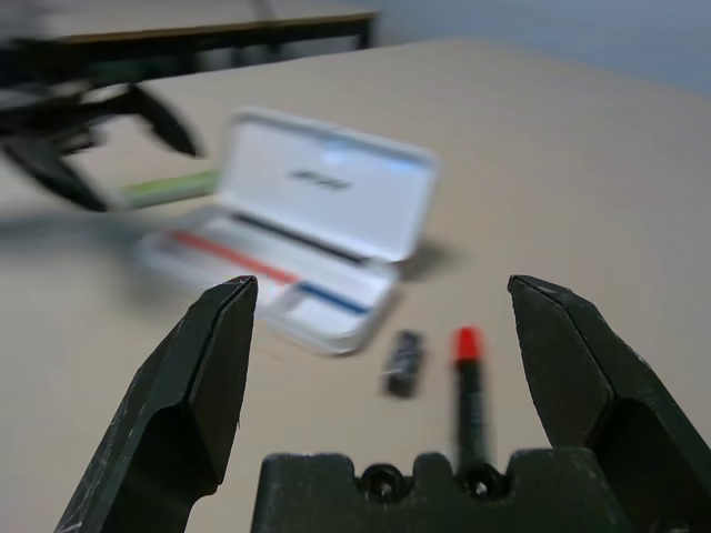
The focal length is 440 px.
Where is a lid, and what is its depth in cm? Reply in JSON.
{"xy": [349, 189], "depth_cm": 34.6}
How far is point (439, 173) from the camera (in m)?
0.513
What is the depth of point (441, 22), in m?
1.416
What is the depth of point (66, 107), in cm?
29.2
